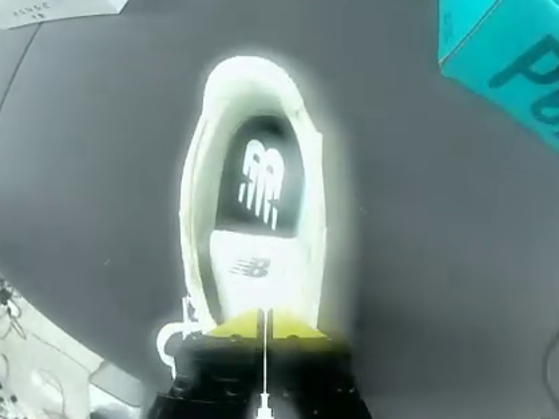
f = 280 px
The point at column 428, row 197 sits 0.231 m from the camera.
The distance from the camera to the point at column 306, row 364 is 0.075 m.
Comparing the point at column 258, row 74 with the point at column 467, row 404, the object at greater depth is the point at column 467, row 404.
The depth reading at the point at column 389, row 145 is 0.234 m.
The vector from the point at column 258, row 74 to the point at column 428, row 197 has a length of 0.188 m.
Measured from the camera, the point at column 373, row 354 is 0.227 m away.
